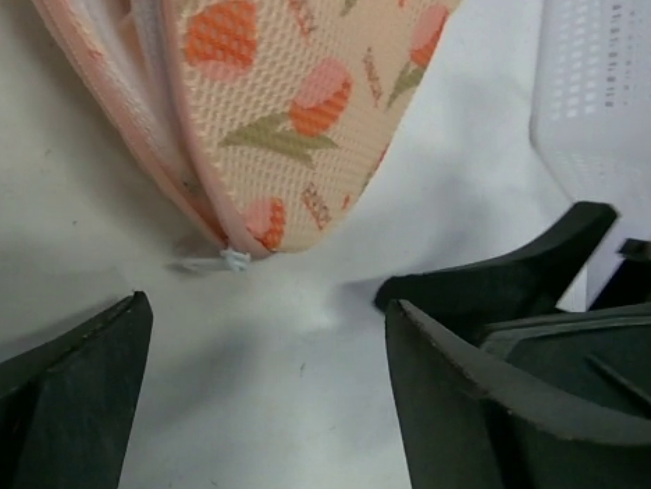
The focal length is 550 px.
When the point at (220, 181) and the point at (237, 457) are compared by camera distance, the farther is the point at (237, 457).
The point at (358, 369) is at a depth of 26.5 cm.
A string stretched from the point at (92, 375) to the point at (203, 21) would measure 7.8 cm.
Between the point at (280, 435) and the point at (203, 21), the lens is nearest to the point at (203, 21).
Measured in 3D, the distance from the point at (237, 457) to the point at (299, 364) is 4.6 cm.
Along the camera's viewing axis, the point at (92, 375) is 10.3 cm out.
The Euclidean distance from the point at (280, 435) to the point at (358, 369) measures 5.9 cm.
